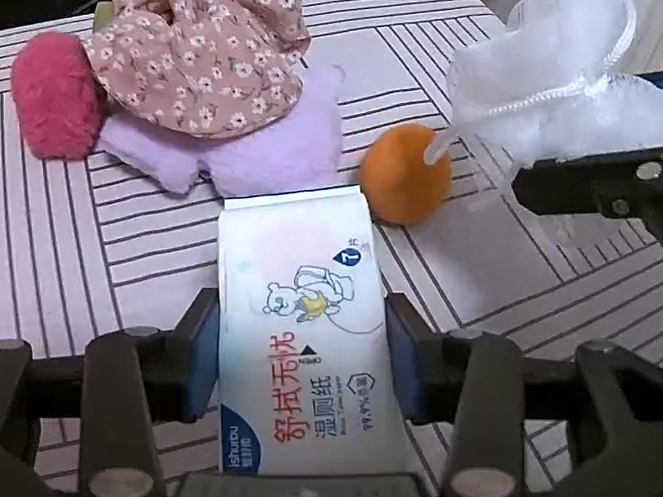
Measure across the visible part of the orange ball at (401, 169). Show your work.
Actual size ≈ 3.9 cm
Opposite edges: (382, 133), (427, 218)
Apparent size = √((427 − 382)² + (218 − 133)²) = 96 px
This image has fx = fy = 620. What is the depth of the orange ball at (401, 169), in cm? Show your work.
Depth = focal length × actual size ÷ apparent size = 620 × 3.9 ÷ 96 = 25.2 cm
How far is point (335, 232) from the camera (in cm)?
16.1
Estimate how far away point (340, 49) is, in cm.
35.4
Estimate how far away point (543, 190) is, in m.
0.171
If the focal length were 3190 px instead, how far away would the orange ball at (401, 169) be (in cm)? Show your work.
Depth = focal length × actual size ÷ apparent size = 3190 × 3.9 ÷ 96 = 129.6 cm
